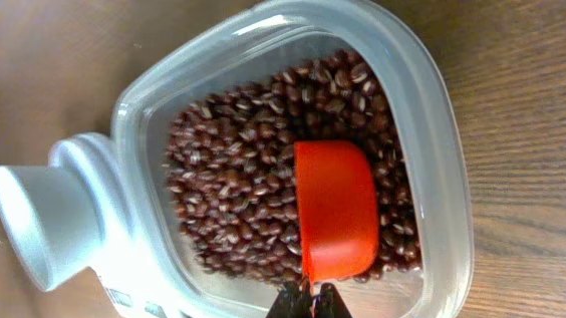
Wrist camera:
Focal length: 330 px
**check: width of the orange scoop < 0.04 m? Write 1 for yes and 0 for no.**
1

**Let me know the length of the orange scoop. (in metres)**
0.049 m

